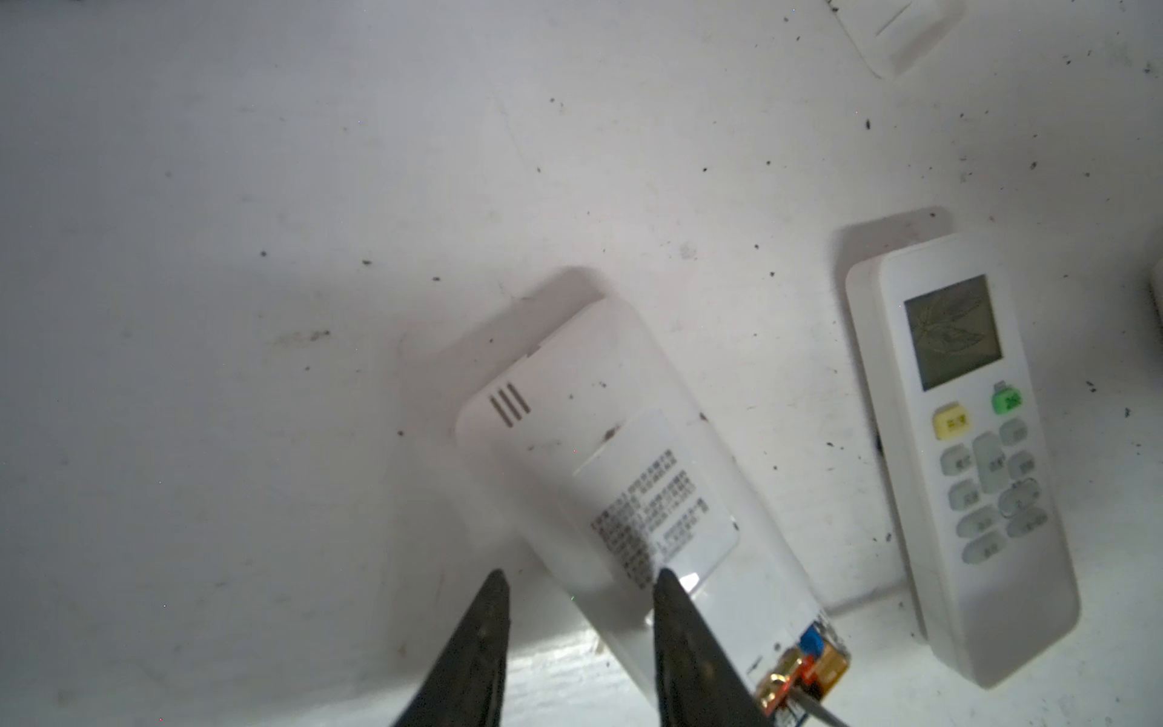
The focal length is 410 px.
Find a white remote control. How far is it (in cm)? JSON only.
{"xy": [934, 319], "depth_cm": 12.7}
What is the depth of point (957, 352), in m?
0.13
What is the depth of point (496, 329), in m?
0.11
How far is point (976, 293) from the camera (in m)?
0.13
